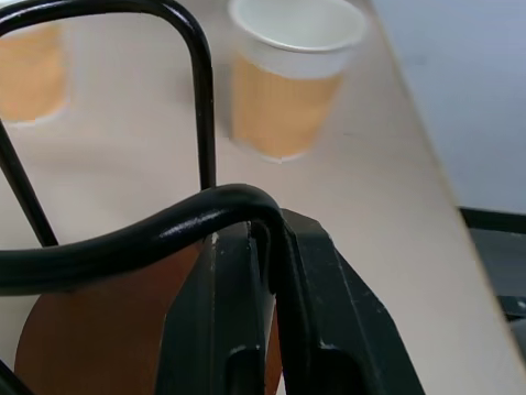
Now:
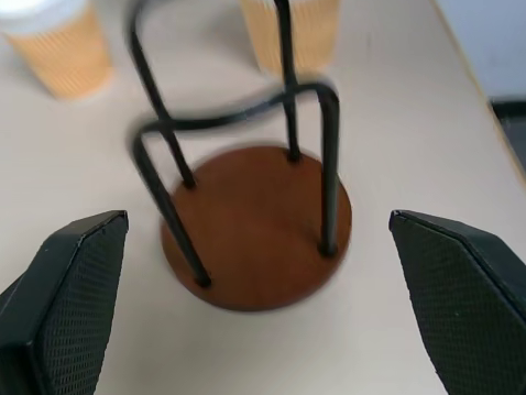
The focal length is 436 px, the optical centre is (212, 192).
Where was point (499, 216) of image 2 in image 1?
[475, 364]
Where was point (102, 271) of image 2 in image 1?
on the gripper
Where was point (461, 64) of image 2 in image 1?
[438, 182]
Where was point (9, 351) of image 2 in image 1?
on the gripper
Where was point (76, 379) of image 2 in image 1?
on the gripper
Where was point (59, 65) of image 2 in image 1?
[0, 80]
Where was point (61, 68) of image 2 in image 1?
[0, 84]
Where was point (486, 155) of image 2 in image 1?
[462, 289]
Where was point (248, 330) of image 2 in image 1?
out of view
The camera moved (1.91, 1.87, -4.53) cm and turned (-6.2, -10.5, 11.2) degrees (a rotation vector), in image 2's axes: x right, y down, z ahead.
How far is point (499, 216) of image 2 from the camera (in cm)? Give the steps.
Same point in image 1: (475, 364)
Lens distortion: small
With the camera's turn undone = (475, 364) rotated by (6.2, 10.5, -11.2) degrees = (616, 265)
Parallax in x = 616 − 499 = 117 px
Pixels from centre = 616 − 212 = 404 px
Depth = (focal length × move right − pixels from centre × move ahead) ÷ parallax = (436 × 1.91 − 404 × (-4.53)) ÷ 117 = (832.76 − (-1830.12)) ÷ 117 = 2662.88 ÷ 117 = 22.8 cm
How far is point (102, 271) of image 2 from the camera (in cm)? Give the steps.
Same point in image 1: it moves with the camera, so can't triangulate
Depth ≈ 8.6 cm
